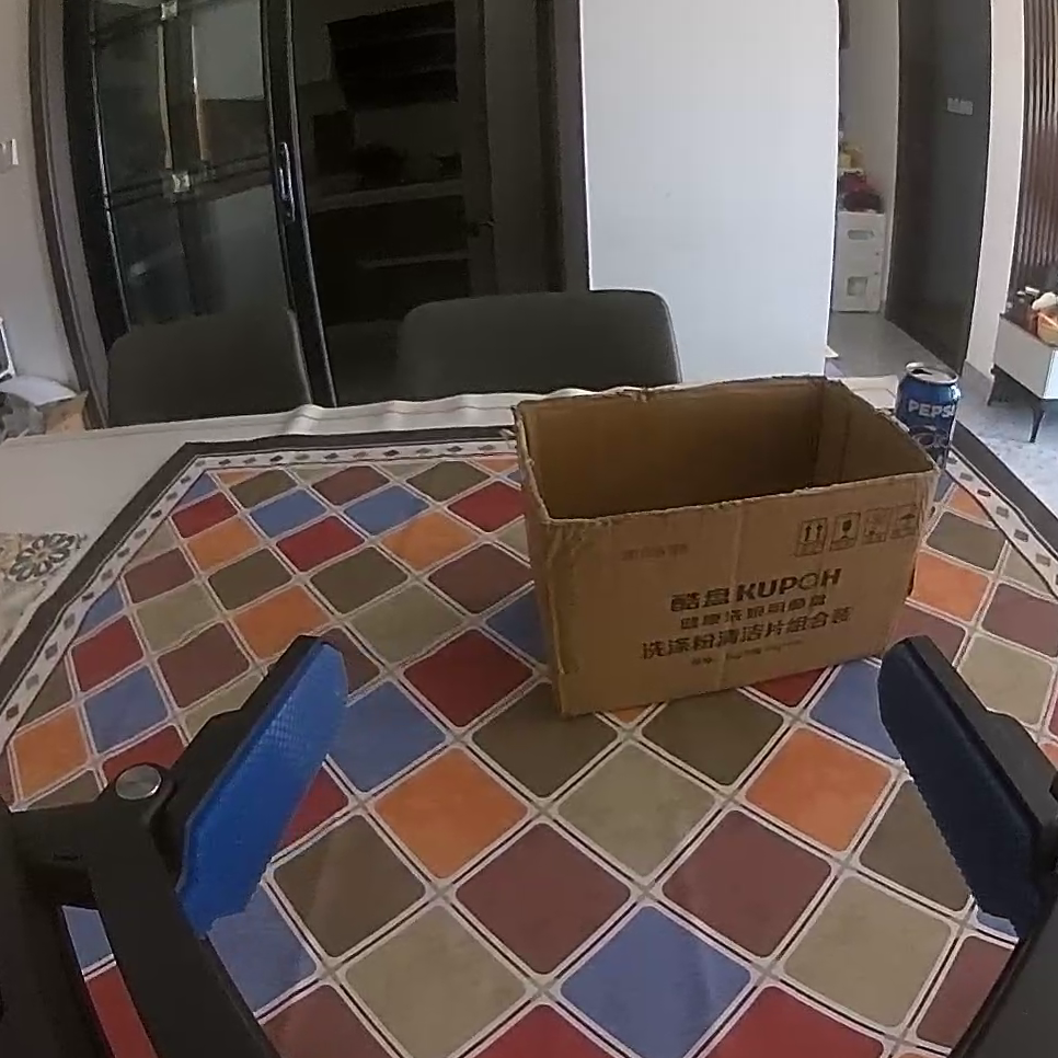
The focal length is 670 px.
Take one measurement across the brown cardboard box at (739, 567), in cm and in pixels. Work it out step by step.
Real size ≈ 20.3 cm
Opposite edges: (715, 385), (754, 681)
Apparent size = √((754 − 715)² + (681 − 385)²) = 299 px
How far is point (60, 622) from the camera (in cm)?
44.6
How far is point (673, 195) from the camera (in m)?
1.458
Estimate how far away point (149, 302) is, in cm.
161.2
